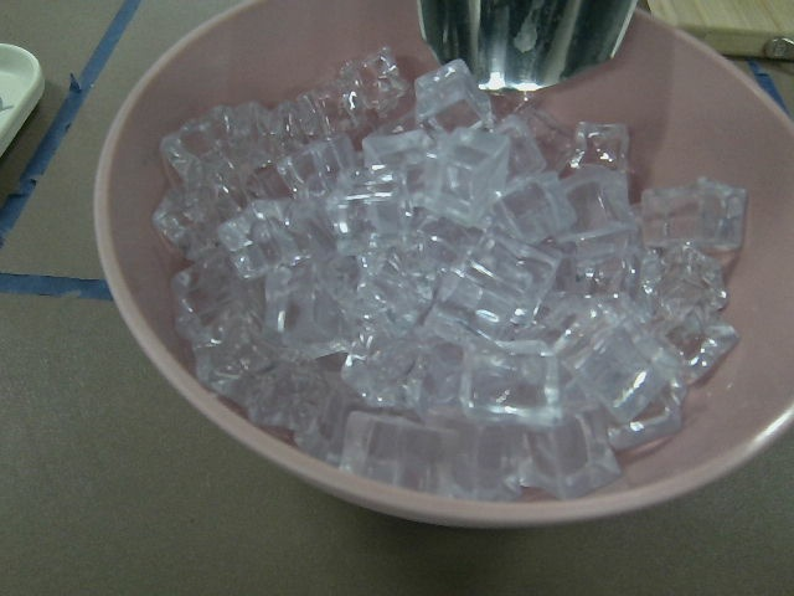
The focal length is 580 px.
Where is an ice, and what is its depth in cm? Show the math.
Location: (701, 214)
Edges: (691, 244), (695, 183)
Span in pixels = √((695 − 691)² + (244 − 183)²) = 61 px
Physical span ≈ 2.1 cm
Depth = focal length × physical span ÷ span in pixels = 580 × 2.1 ÷ 61 = 20.0 cm
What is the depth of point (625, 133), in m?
0.22
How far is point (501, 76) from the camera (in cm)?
23.0
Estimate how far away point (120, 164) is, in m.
0.16
